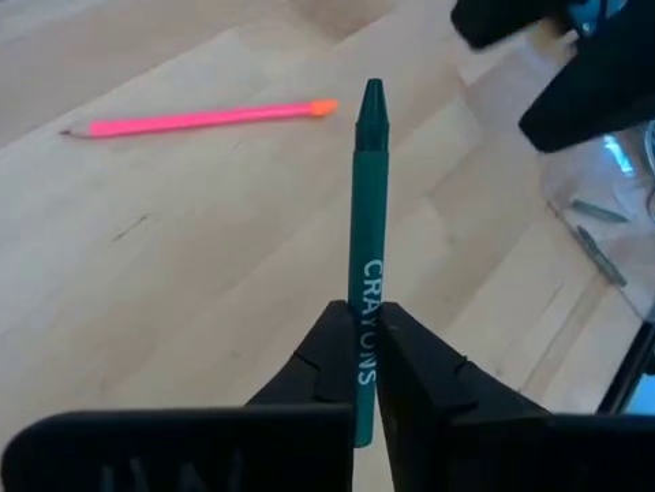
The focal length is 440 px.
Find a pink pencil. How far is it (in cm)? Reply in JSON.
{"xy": [103, 129], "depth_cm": 26.7}
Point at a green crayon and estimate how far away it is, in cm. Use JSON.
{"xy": [373, 125], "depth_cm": 9.7}
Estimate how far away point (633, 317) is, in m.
0.487
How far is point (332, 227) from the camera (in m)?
0.330
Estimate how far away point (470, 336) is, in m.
0.376
